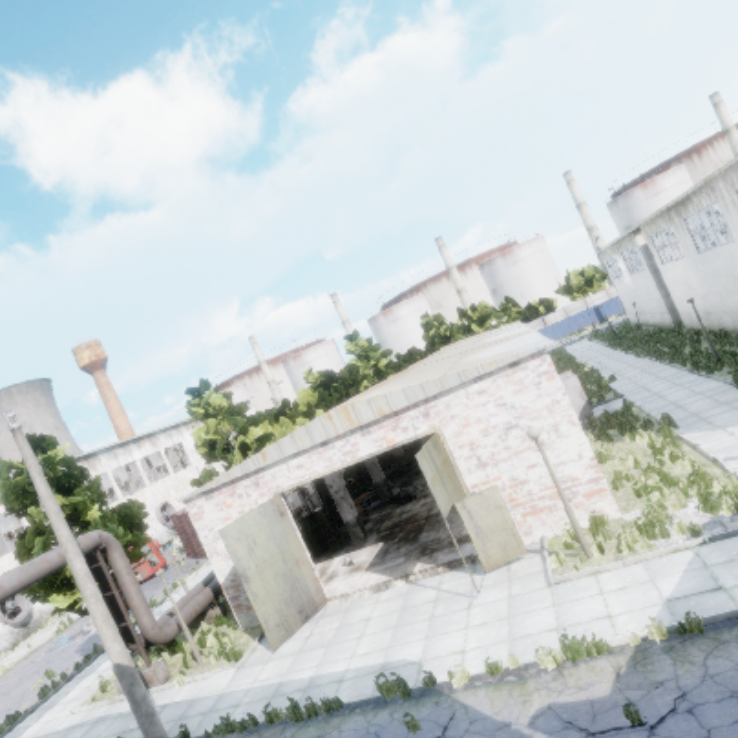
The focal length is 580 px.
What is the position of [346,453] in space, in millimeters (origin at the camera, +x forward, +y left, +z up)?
(17996, 813, -2729)

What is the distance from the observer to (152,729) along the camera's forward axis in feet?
40.7

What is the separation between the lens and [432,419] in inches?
684

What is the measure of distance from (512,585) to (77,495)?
562 inches

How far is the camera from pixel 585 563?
1458cm

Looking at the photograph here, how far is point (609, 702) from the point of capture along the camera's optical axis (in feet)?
31.0

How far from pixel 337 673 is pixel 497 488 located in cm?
636

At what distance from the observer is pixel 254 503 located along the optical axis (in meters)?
18.8

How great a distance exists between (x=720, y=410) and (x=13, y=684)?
1245 inches

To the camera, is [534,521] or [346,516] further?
[346,516]

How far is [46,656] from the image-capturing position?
26688mm

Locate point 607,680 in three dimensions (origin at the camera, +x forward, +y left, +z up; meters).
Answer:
(9.99, -3.89, -5.25)

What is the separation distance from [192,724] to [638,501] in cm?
1341

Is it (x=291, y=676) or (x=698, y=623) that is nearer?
(x=698, y=623)

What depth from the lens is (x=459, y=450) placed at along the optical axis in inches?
680

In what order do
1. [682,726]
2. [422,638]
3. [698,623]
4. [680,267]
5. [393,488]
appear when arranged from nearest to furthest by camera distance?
[682,726], [698,623], [422,638], [393,488], [680,267]

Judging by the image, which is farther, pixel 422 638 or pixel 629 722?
pixel 422 638

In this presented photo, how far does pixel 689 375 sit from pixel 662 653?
74.7 feet

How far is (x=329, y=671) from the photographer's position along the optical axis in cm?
1390

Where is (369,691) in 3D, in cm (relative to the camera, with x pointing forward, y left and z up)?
(1231, 3, -707)

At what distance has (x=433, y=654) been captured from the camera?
12875 millimetres

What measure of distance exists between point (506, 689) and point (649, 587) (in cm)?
385

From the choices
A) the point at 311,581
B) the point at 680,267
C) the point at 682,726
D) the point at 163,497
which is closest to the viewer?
the point at 682,726
